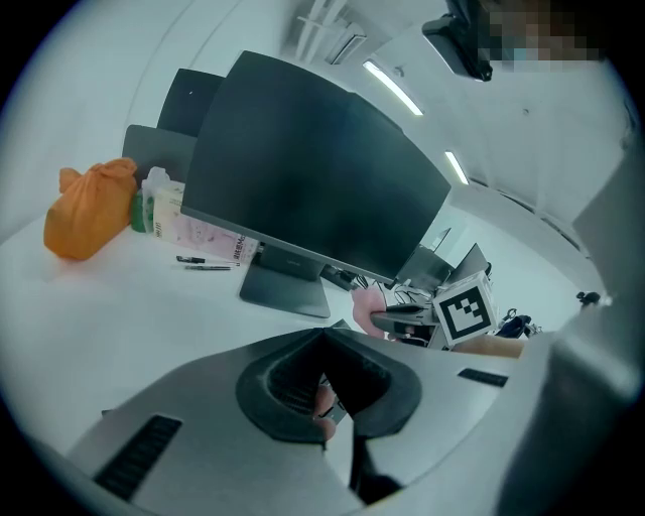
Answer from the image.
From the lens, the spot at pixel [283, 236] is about 11.4 in away.
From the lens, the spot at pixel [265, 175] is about 9.1 in away.
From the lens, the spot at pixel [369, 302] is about 10.4 in away.
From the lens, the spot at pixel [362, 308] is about 10.9 in away.
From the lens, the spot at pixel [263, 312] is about 11.1 in away.
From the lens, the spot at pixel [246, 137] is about 7.6 in away.
